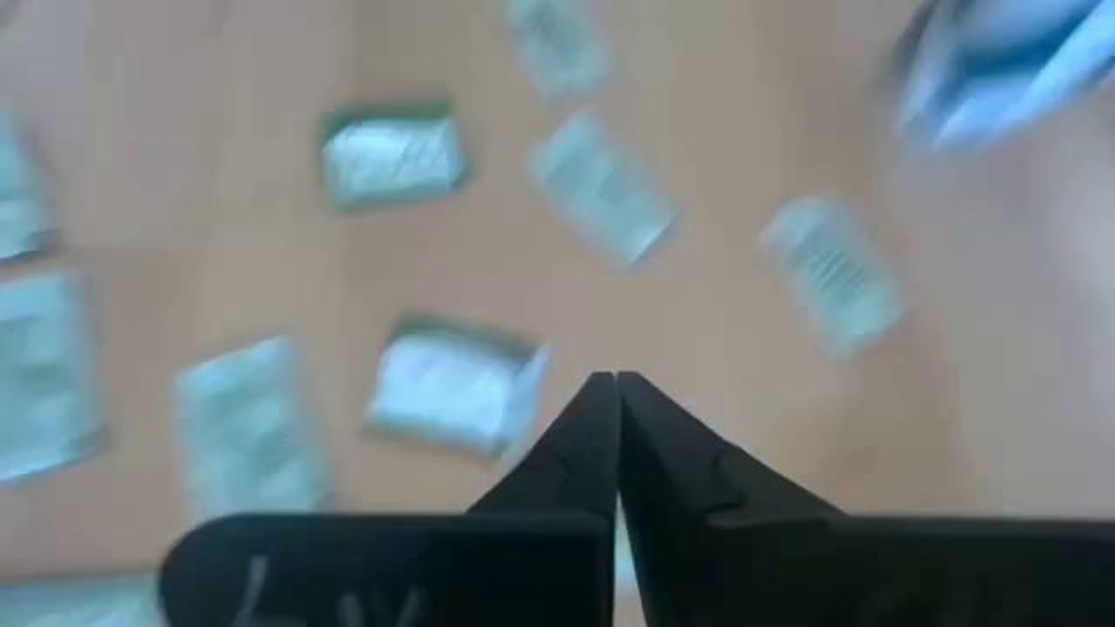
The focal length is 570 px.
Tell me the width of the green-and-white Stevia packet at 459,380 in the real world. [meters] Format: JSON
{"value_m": 0.053}

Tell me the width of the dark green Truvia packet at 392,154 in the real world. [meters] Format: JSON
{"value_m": 0.051}

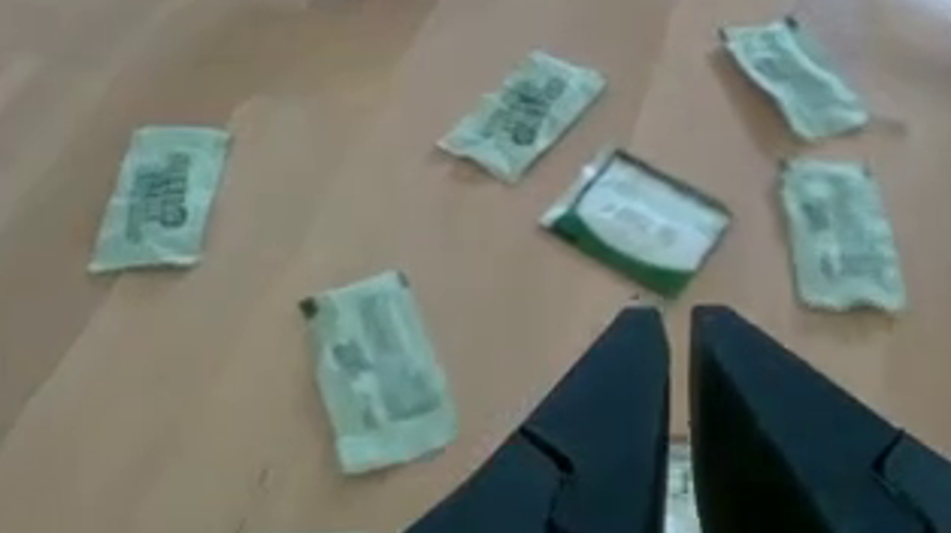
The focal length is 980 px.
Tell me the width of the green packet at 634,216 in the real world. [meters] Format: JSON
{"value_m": 0.050}

